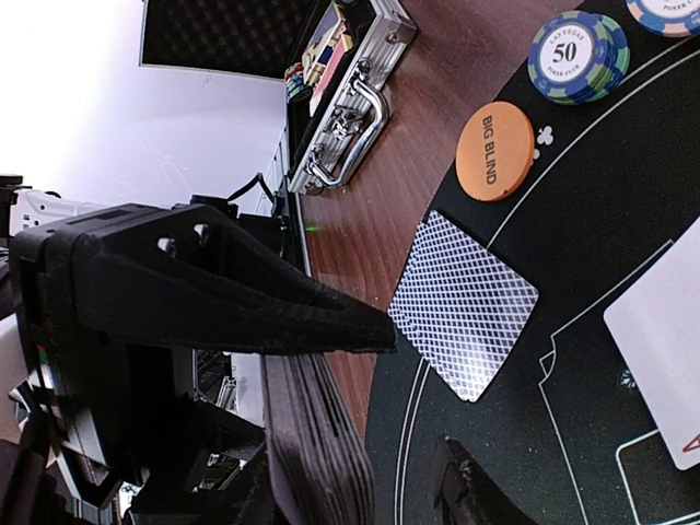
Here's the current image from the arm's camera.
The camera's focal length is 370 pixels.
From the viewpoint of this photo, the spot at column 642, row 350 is 9.1cm away.
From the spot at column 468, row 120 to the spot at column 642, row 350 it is 14.3cm.
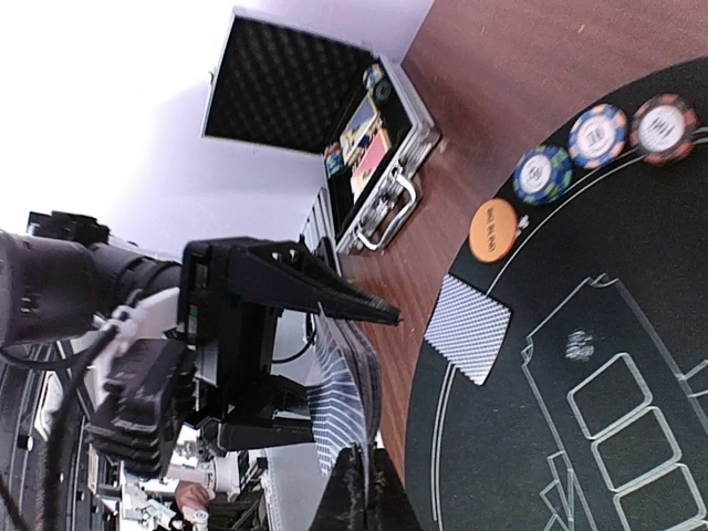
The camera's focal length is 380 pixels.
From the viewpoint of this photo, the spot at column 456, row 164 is 33.8cm away.
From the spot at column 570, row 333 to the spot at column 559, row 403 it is 4.4cm.
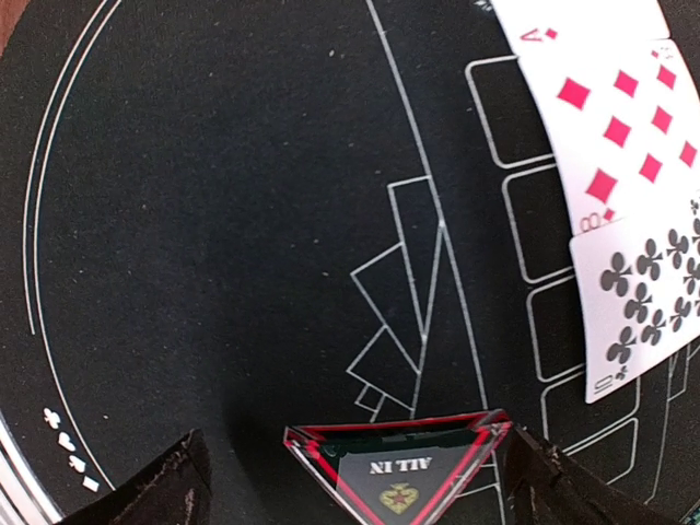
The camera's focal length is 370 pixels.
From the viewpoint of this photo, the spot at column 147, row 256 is 9.8cm away.
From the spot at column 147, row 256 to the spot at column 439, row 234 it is 8.5cm.
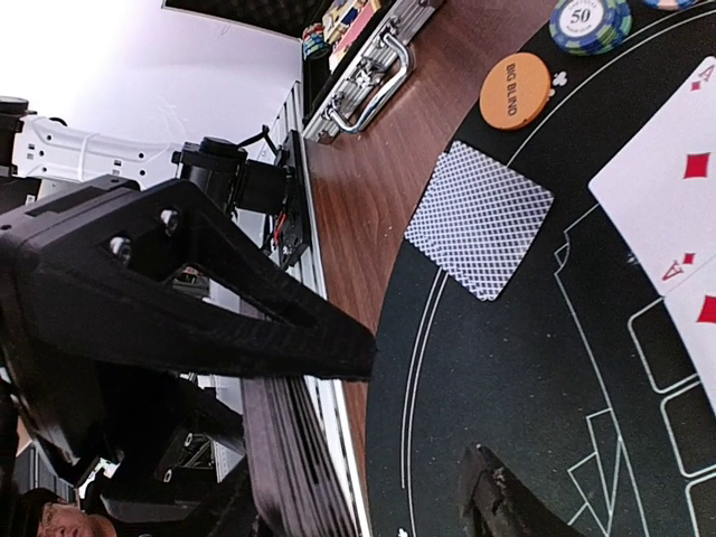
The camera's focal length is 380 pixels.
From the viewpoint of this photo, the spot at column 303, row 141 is 47.5cm away.
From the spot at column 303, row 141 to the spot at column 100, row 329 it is 44.9cm.
